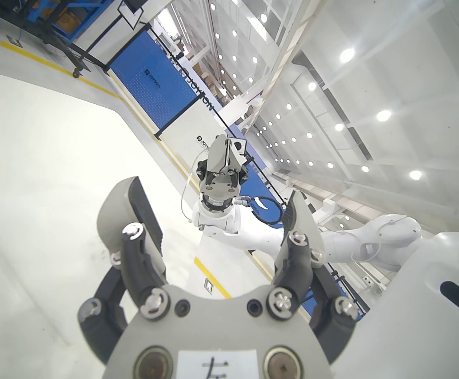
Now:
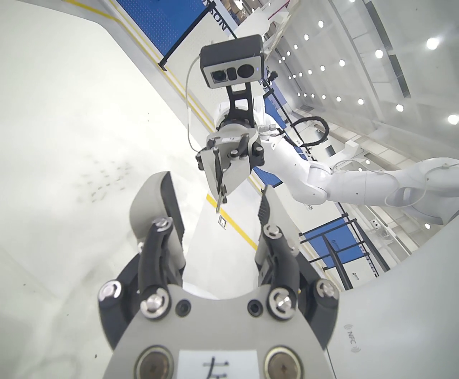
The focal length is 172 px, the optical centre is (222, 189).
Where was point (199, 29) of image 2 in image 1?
[191, 111]
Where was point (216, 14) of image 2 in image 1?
[205, 99]
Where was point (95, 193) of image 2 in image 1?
[103, 253]
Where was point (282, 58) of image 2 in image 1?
[259, 131]
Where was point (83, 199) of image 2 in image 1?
[94, 257]
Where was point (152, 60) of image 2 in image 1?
[149, 131]
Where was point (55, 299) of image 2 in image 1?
[65, 348]
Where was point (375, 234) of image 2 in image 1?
[371, 293]
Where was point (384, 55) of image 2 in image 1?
[344, 127]
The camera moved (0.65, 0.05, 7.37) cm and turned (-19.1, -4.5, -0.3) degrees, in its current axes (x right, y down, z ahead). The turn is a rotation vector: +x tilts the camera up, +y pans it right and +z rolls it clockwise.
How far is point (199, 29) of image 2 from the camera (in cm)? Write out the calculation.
In image 1: (191, 111)
Lens distortion: too large to triangulate
Estimated depth ~ 238.8 cm
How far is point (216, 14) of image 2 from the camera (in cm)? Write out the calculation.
In image 1: (205, 99)
Lens distortion: too large to triangulate
Estimated depth ~ 226.7 cm
